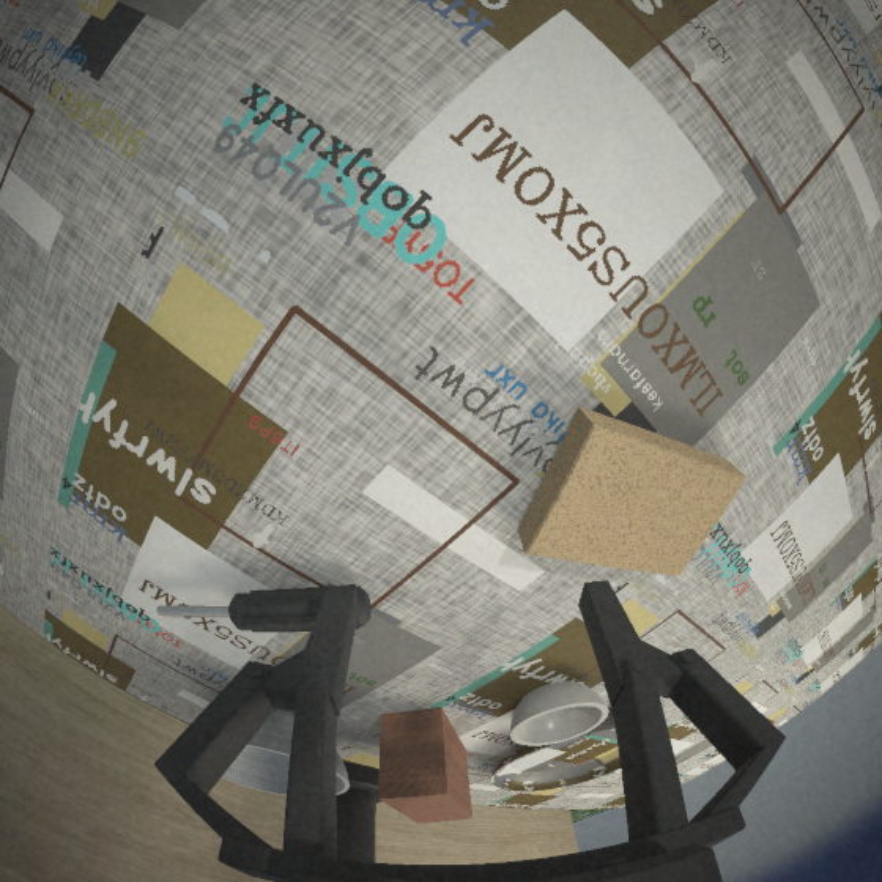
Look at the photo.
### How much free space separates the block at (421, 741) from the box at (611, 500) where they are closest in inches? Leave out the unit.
6

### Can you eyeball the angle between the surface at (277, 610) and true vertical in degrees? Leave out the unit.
38

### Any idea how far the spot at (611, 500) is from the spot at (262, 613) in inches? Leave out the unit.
6

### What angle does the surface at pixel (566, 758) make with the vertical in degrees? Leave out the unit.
90

